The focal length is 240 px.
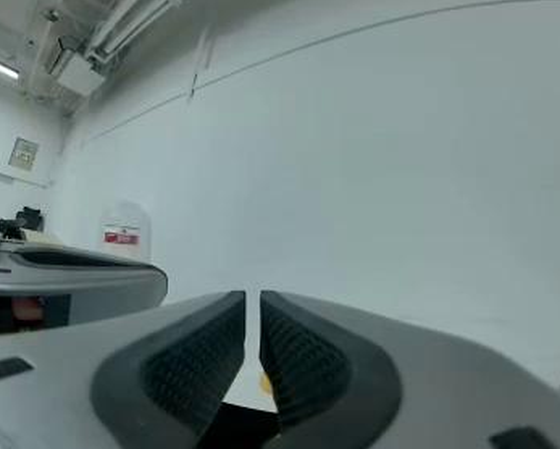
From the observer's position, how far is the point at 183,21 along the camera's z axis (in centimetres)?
189.3

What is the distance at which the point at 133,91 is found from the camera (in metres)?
2.13

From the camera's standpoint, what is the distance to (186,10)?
6.282 feet

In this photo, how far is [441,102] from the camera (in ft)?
2.29

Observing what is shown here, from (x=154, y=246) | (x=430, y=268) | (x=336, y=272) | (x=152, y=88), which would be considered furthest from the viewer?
(x=152, y=88)

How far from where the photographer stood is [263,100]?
3.644ft

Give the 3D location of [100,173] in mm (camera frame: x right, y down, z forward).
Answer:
(-1910, -472, 2128)

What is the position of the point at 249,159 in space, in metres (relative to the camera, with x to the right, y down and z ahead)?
(-0.142, -0.305, 1.099)

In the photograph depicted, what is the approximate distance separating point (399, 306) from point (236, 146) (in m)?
0.97

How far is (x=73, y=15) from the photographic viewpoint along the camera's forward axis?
5.178ft

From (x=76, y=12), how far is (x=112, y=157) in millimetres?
2096

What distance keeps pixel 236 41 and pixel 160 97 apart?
2.833ft

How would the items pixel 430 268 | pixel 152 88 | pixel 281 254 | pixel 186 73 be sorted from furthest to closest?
1. pixel 152 88
2. pixel 186 73
3. pixel 281 254
4. pixel 430 268

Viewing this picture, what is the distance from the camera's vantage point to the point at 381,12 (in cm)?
82.9

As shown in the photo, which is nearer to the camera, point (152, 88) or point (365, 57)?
point (365, 57)

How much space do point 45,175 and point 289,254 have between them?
588.1 cm

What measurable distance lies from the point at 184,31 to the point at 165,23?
0.83 m

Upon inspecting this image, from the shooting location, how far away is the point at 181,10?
2.00 meters

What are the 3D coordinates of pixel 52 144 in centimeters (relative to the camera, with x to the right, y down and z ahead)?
(-502.7, -153.1, 376.8)

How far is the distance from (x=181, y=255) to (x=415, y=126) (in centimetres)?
120.6

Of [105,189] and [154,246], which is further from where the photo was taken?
[105,189]

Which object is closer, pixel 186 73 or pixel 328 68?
pixel 328 68

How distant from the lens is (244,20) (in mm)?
1344
